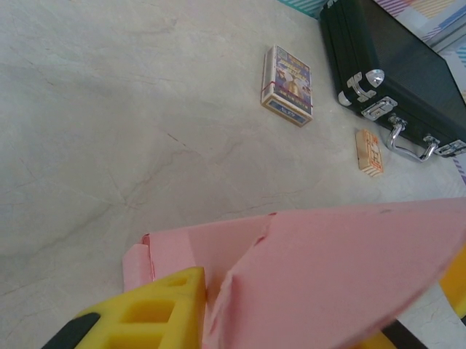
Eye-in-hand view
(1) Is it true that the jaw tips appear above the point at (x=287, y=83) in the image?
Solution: No.
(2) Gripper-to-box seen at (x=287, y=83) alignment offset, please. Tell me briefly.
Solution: 6.5 centimeters to the right and 2.6 centimeters up, roughly.
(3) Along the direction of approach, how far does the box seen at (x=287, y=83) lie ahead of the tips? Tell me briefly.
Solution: 26.2 centimeters in the pointing direction.
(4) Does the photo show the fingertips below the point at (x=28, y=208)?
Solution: Yes.
